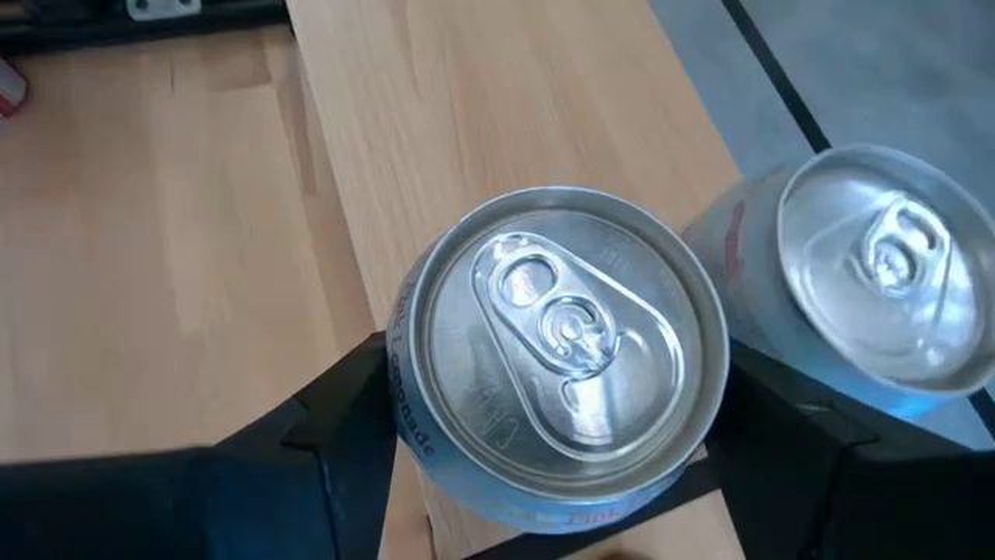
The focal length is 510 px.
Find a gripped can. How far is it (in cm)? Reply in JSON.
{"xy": [557, 339], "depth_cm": 8.0}
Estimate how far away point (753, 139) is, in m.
1.539
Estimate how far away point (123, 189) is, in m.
0.355
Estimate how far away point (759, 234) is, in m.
0.104
